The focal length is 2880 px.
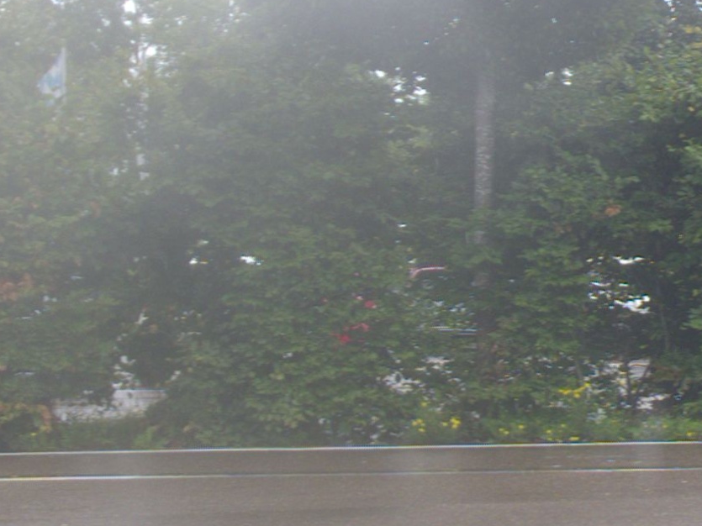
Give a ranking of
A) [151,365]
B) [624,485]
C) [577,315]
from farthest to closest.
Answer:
[151,365] > [577,315] > [624,485]

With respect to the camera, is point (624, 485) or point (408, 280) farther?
point (408, 280)

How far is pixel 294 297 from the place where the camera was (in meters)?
17.5

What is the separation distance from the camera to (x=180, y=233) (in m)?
18.2

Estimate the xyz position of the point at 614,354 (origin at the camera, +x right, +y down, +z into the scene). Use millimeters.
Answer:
(1649, 568, 18034)

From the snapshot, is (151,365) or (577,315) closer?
(577,315)

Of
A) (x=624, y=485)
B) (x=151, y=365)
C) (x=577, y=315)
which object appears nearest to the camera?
(x=624, y=485)

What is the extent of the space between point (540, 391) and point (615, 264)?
4.73ft

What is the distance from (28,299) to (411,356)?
256 cm

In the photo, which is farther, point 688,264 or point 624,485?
point 688,264

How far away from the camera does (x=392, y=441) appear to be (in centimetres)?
1795

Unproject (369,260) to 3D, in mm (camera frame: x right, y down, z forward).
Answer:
(113, -14, 17511)

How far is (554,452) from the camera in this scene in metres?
17.5

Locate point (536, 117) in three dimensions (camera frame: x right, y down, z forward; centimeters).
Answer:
(118, -92, 1827)

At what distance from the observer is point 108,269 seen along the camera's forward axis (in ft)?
59.2

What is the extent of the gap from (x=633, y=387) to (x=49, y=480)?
13.8ft

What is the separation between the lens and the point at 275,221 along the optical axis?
17562mm

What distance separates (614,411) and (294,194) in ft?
7.70

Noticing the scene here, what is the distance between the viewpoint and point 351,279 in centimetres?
1746

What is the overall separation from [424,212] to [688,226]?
5.43 ft

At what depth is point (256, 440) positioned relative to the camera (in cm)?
1753

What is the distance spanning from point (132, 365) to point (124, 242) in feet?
3.20

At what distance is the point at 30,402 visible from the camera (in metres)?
17.6
